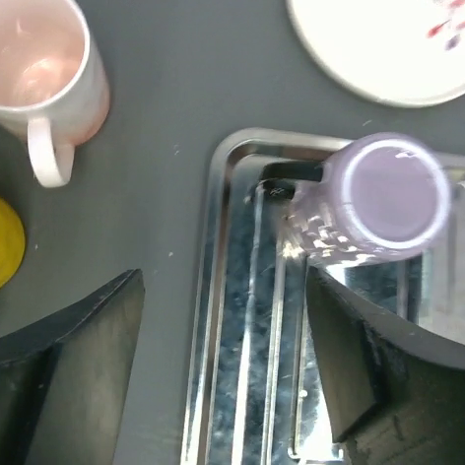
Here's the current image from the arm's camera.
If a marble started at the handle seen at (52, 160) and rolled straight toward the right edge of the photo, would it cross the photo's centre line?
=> yes
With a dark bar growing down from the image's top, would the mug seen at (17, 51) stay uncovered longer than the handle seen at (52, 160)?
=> no
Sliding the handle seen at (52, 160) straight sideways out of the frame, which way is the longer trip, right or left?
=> right
